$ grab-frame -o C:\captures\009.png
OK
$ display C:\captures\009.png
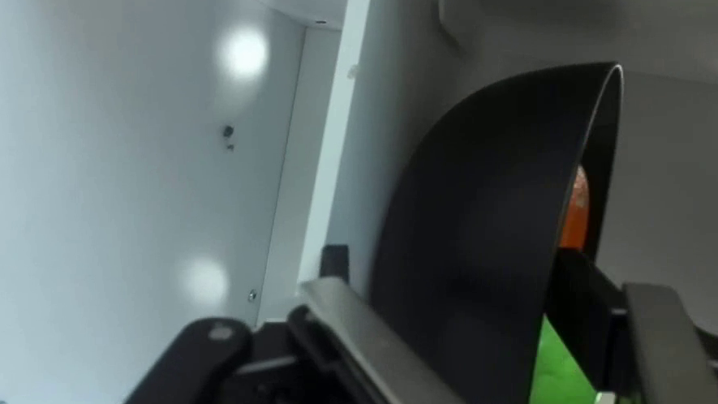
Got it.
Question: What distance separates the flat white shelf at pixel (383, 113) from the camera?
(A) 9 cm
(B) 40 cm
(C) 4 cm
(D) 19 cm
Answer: (D)

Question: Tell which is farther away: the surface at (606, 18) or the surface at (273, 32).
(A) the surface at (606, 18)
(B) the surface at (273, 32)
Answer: (B)

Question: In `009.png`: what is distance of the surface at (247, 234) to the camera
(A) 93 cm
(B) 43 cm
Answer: (B)

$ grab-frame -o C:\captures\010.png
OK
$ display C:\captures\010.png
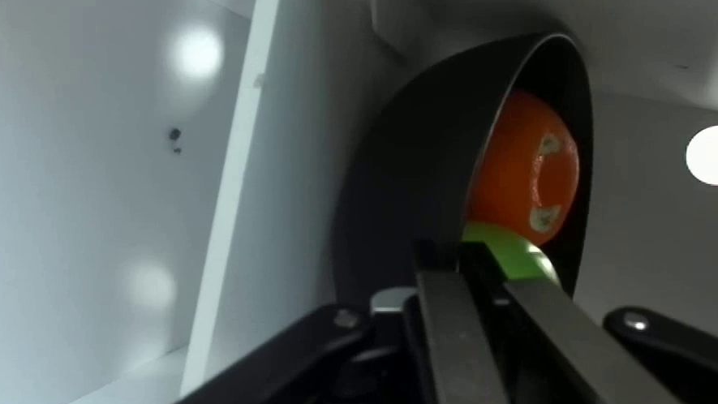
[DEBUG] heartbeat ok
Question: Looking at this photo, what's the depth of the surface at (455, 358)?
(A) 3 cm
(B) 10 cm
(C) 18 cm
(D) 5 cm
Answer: (B)

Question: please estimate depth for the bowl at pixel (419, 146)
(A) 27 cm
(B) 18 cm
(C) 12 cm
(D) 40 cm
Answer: (B)

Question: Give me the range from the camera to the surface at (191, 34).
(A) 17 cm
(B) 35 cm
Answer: (B)

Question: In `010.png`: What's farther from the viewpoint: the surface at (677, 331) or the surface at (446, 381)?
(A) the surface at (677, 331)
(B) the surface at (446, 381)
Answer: (A)

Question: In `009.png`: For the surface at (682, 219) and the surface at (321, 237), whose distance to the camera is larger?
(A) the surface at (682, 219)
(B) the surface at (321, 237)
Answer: (A)

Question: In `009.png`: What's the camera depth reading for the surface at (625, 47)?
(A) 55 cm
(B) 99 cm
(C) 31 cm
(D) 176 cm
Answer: (C)

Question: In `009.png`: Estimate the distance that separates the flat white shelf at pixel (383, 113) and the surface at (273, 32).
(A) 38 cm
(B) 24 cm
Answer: (B)

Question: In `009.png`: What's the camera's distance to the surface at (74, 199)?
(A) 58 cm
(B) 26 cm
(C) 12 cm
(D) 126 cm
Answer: (B)

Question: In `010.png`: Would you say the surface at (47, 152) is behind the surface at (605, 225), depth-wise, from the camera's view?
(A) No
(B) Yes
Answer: (A)

